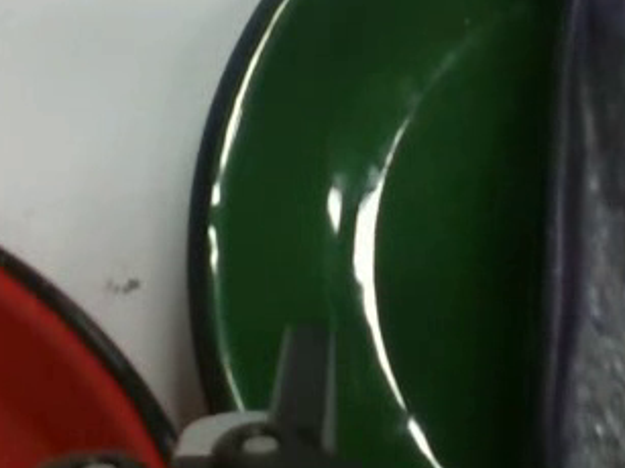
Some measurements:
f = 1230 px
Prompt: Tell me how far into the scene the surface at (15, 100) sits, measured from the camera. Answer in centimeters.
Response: 30.8 centimeters

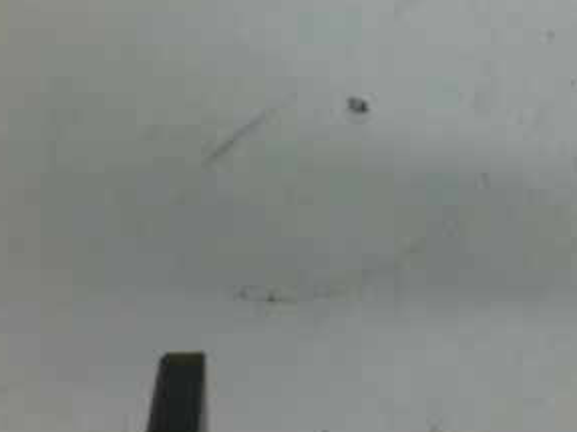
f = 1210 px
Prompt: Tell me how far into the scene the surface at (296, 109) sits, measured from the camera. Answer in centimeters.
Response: 27.7 centimeters

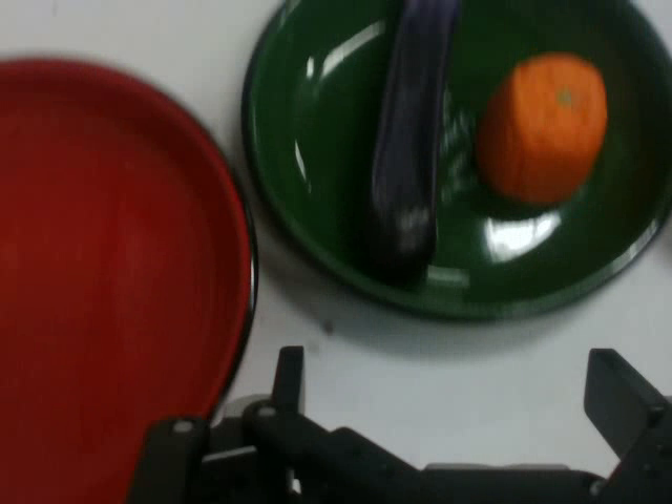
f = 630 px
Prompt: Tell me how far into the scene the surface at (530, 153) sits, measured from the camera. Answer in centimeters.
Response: 30.3 centimeters

